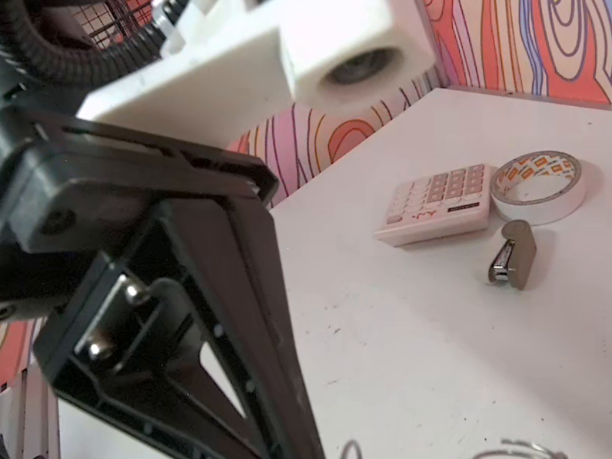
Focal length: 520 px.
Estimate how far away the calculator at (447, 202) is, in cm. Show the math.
Actual size: about 11.8 cm
Opposite edges: (384, 216), (490, 194)
Size in the image = sqrt((490 - 384)^2 + (216 - 194)^2) = 108 px
Depth = focal length * actual size / size in the image = 520 * 11.8 / 108 = 56.8 cm
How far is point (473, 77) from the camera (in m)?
0.847
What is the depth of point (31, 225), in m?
0.110
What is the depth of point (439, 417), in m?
0.393
